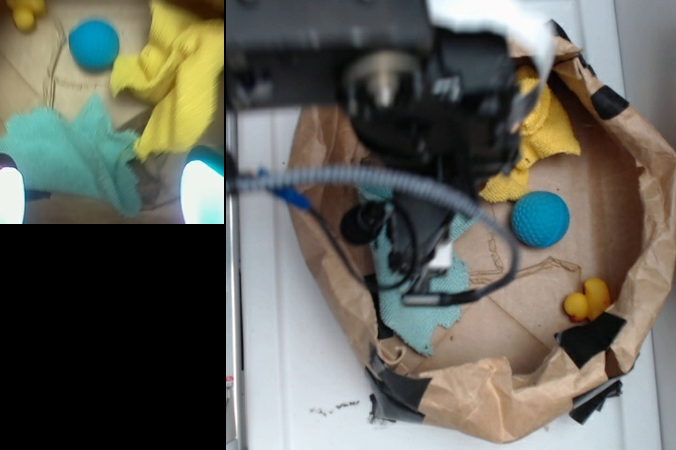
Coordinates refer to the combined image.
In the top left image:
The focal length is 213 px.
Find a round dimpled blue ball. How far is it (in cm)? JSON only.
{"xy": [93, 44], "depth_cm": 15.2}
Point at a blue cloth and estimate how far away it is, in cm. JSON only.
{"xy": [66, 156], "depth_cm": 16.3}
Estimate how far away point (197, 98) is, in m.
0.12
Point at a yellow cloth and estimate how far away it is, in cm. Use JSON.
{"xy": [182, 83], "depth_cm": 12.2}
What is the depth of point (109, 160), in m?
0.15
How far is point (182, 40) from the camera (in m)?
0.13
